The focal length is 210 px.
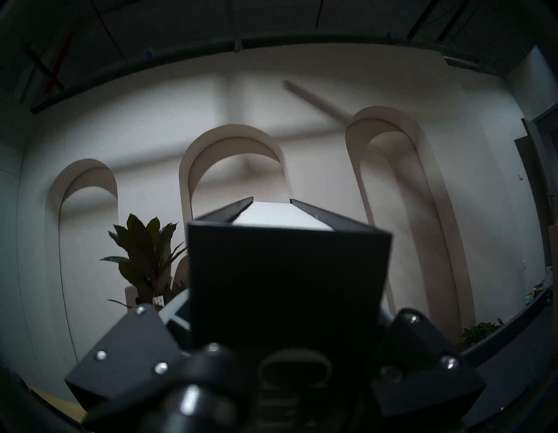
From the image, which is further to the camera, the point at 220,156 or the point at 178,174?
the point at 220,156

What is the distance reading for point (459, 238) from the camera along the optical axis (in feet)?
5.029

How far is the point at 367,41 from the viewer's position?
191.2cm

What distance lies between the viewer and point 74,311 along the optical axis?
56.44 inches

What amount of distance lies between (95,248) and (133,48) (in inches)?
134.38

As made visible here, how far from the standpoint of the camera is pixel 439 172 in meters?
1.626

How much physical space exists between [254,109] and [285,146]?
0.408m

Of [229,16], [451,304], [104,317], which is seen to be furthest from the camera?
[229,16]

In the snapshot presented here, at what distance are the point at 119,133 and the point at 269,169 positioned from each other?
49.96 inches

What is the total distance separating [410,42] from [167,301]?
3.322m

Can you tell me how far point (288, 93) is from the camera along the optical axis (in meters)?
1.684

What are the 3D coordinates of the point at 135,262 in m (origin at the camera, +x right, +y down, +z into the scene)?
(-0.773, 0.245, 1.099)

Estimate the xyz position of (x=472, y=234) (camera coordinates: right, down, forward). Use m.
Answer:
(1.615, 0.140, 1.514)

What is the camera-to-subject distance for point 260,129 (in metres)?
1.610

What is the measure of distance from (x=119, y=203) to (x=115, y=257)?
1.483 feet

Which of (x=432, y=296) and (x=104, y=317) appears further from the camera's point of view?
(x=432, y=296)

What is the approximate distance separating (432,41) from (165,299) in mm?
3884

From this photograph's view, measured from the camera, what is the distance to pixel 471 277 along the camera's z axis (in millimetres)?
1447

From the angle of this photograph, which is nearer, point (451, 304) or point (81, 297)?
point (81, 297)

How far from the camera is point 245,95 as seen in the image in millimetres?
1662

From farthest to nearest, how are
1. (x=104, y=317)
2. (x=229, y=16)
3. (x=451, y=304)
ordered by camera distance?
(x=229, y=16)
(x=451, y=304)
(x=104, y=317)

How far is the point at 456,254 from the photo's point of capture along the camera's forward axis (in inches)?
62.33

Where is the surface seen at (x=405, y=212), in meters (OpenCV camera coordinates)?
(1.110, -0.042, 1.737)
